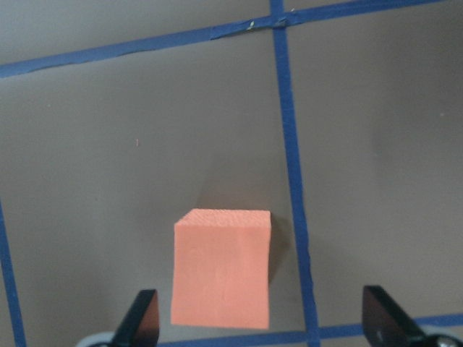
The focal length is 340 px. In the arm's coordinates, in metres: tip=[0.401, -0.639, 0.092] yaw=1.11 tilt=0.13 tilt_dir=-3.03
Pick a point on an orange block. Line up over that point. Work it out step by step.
Orange block: pixel (222, 245)
Going straight down, the gripper lands at: (258, 274)
Gap right in the picture ≈ -0.021 m
Gap up in the picture ≈ 0.018 m
Picture right, in the arm's axes = (cos(yaw), sin(yaw)) = (cos(1.11), sin(1.11)) = (0.445, 0.896)
Picture up, in the arm's axes = (-sin(yaw), cos(yaw)) = (-0.896, 0.445)
Move = gap right × picture right + gap up × picture up = -0.021 × (0.445, 0.896) + 0.018 × (-0.896, 0.445) = (-0.025, -0.011) m
New position = tip + move = (0.401, -0.639) + (-0.025, -0.011) = (0.376, -0.650) m
Length of the move = √((-0.025)² + (-0.011)²) = 0.027 m
Lined up before the move (within 0.02 m)? 0.027 ≥ 0.02, so no
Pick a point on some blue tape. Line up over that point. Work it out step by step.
Blue tape: pixel (5, 258)
Going straight down, the gripper lands at: (258, 274)
Gap right in the picture ≈ -0.208 m
Gap up in the picture ≈ -0.005 m (as if seen from straight overhead; perspective puts the point's pixel above the landing spot)
Picture right, in the arm's axes = (cos(yaw), sin(yaw)) = (cos(1.11), sin(1.11)) = (0.445, 0.896)
Picture up, in the arm's axes = (-sin(yaw), cos(yaw)) = (-0.896, 0.445)
Move = gap right × picture right + gap up × picture up = -0.208 × (0.445, 0.896) + (-0.005) × (-0.896, 0.445) = (-0.088, -0.189) m
New position = tip + move = (0.401, -0.639) + (-0.088, -0.189) = (0.313, -0.828) m
Length of the move = √((-0.088)² + (-0.189)²) = 0.208 m
Lined up before the move (within 0.02 m)? 0.208 ≥ 0.02, so no
